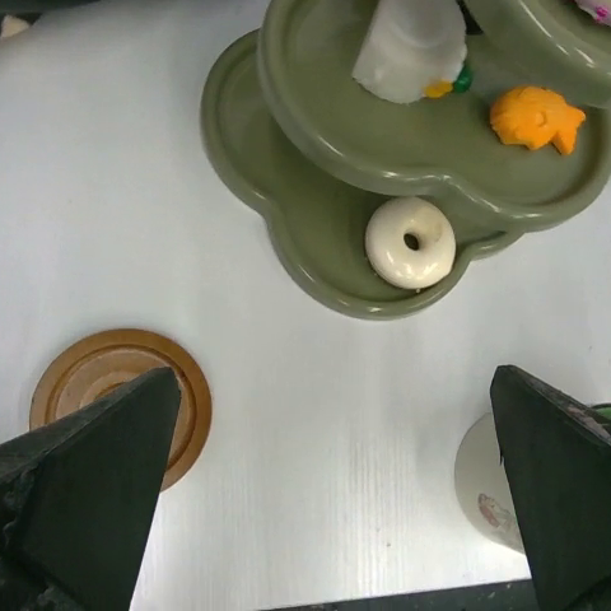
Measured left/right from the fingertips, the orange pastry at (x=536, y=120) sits four inches right.
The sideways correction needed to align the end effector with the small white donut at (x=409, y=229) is two inches right.
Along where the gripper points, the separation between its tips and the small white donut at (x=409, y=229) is nine inches.
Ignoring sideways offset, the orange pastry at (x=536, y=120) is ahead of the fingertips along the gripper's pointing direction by eight inches.
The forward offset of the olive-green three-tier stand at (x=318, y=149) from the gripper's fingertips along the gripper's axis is six inches.
